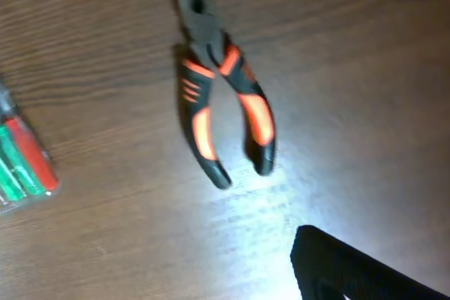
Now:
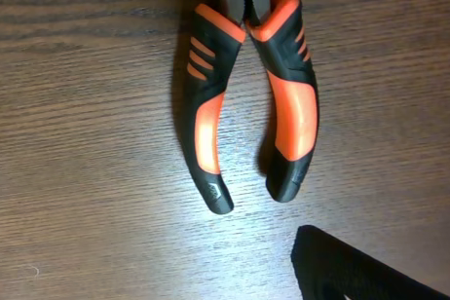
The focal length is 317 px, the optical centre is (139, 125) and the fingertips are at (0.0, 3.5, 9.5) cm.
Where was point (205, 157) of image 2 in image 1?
[204, 149]
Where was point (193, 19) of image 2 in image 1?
[181, 69]
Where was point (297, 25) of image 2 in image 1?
[242, 62]
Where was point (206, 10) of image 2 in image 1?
[187, 62]
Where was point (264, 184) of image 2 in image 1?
[253, 167]
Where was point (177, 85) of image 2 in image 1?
[181, 108]
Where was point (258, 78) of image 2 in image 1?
[232, 97]
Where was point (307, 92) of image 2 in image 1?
[259, 100]
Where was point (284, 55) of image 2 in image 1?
[239, 80]
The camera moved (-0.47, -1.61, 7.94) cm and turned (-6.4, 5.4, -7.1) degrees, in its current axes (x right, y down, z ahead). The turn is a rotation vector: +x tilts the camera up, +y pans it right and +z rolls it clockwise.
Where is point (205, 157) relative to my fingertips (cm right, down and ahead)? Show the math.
In image 1: (204, 149)
Lens distortion: small
With the camera's turn undone = (204, 149) rotated by (6.4, -5.4, 7.1) degrees = (172, 119)
Parallax in y = 119 − 157 = -38 px
Pixels from centre = 119 − 125 = -6 px
Depth = (focal length × move down − pixels from centre × move ahead) ÷ parallax = (317 × (-1.61) − (-6) × 7.94) ÷ (-38) = (-510.37 − (-47.64)) ÷ (-38) = -462.73 ÷ (-38) = 12.2 cm
Right of the camera = (x − centre x) × depth ÷ focal length = (205 − 139) × 12.2 ÷ 317 = 2.5 cm
Down from the camera = (y − centre y) × depth ÷ focal length = (157 − 125) × 12.2 ÷ 317 = 1.2 cm
Offset = (right, down, depth) − fingertips = (2.5, 1.2, 12.2) − (0.0, 3.5, 9.5) = (2.5, -2.3, 2.7) cm
Between the fingers? no
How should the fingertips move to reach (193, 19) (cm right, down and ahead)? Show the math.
In image 1: (181, 69)
Lens distortion: small
With the camera's turn undone = (181, 69) rotated by (6.4, -5.4, 7.1) degrees = (161, 36)
Parallax in x = 161 − 193 = -32 px
Pixels from centre = 161 − 139 = 22 px
Depth = (focal length × move right − pixels from centre × move ahead) ÷ parallax = (317 × (-0.47) − 22 × 7.94) ÷ (-32) = (-148.99 − 174.68) ÷ (-32) = -323.67 ÷ (-32) = 10.1 cm
Right of the camera = (x − centre x) × depth ÷ focal length = (193 − 139) × 10.1 ÷ 317 = 1.7 cm
Down from the camera = (y − centre y) × depth ÷ focal length = (19 − 125) × 10.1 ÷ 317 = -3.4 cm
Offset = (right, down, depth) − fingertips = (1.7, -3.4, 10.1) − (0.0, 3.5, 9.5) = (1.7, -6.9, 0.6) cm
Between the fingers? no
